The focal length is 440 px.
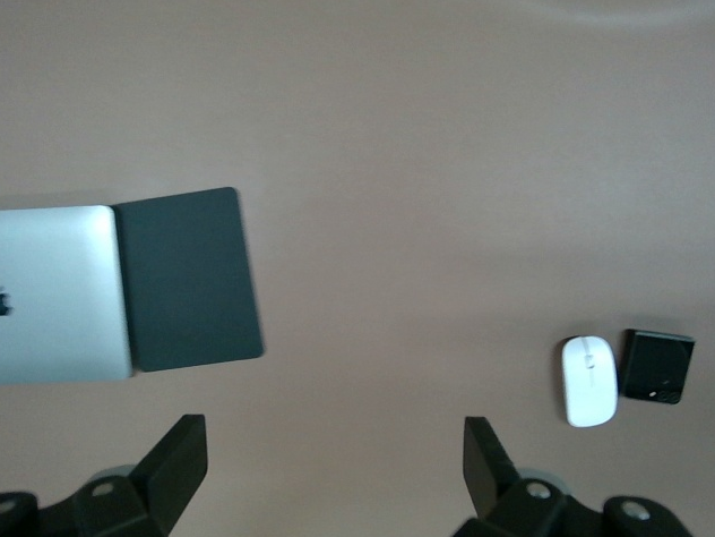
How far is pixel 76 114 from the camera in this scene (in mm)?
514

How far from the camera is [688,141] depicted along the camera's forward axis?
0.500 metres

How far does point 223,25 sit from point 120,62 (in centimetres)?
12.7

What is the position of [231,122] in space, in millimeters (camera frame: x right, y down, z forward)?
(-146, -169, 511)

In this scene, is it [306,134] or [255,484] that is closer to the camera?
[306,134]

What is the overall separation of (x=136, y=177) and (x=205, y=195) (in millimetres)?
85

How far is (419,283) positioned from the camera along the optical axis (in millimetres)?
524

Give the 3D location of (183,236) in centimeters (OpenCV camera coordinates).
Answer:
(-20.7, -3.8, 52.4)

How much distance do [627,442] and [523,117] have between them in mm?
420

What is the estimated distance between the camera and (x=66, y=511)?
102 millimetres

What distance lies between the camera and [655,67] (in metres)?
0.494

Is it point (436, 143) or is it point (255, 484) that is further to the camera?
point (255, 484)

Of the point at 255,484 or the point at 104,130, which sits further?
the point at 255,484

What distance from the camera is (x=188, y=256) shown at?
0.526 meters

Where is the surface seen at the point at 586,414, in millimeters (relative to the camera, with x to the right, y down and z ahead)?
(273, 173, 513)

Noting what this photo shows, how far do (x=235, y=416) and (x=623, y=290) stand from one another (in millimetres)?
498

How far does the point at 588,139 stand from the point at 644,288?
0.621ft

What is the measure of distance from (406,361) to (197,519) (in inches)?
13.40

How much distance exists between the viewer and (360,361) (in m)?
0.535

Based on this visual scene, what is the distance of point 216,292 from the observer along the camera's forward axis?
0.530m

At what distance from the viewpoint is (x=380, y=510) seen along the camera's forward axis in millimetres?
553
